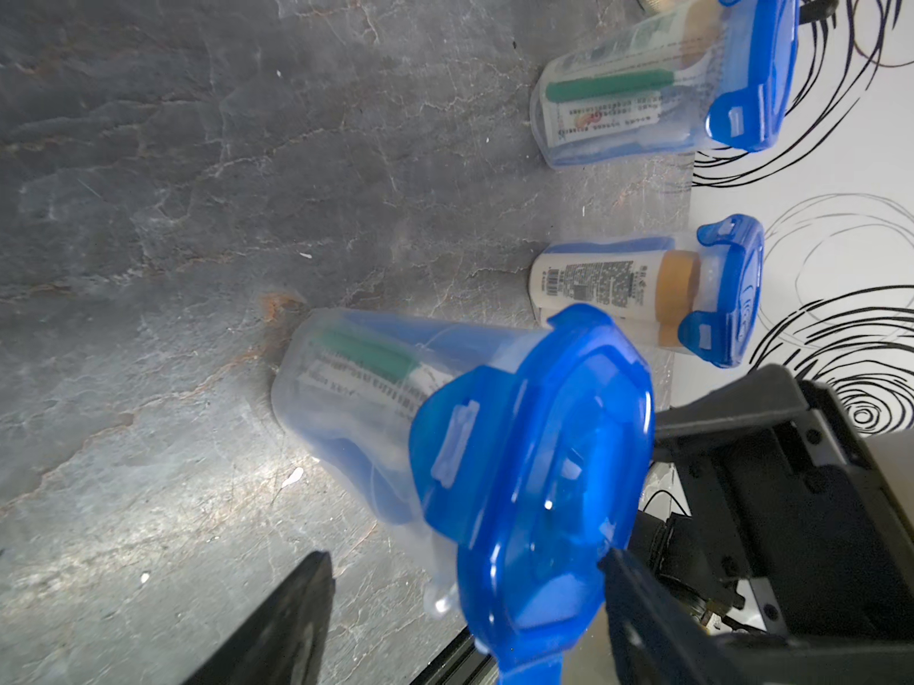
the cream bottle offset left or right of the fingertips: Right by 98 mm.
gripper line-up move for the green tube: Right by 92 mm / up by 116 mm.
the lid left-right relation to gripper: Right.
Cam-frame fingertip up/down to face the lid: Up.
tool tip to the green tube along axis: 227 mm.
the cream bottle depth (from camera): 271 mm.
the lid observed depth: 86 mm.
